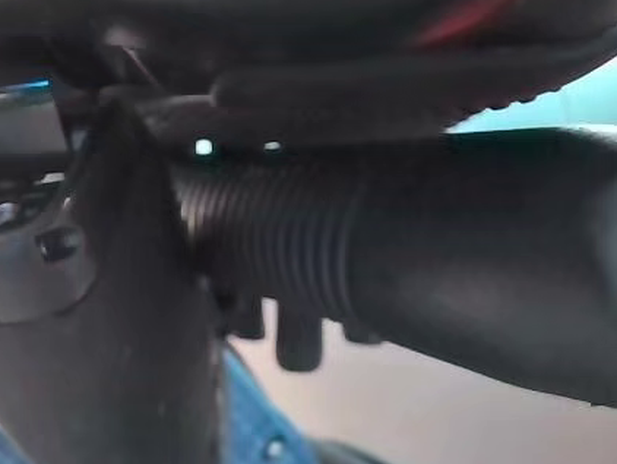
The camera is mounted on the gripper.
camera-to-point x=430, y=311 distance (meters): 0.069
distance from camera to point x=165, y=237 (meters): 0.075
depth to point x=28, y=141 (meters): 0.058
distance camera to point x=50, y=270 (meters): 0.056
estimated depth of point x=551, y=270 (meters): 0.062
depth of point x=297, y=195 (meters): 0.081
